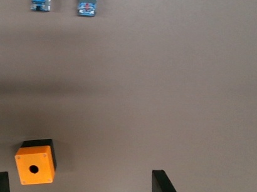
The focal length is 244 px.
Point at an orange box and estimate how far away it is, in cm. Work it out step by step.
Position in the image: (36, 164)
Opposite edges: (33, 146), (36, 184)
Size in pixels = √((36 - 33)² + (184 - 146)²) = 38 px
Real size ≈ 8.6 cm
Depth = focal length · real size / size in pixels = 244 · 8.6 / 38 = 55.2 cm
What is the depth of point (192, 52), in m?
0.517
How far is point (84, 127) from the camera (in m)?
0.574
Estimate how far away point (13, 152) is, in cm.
59.5
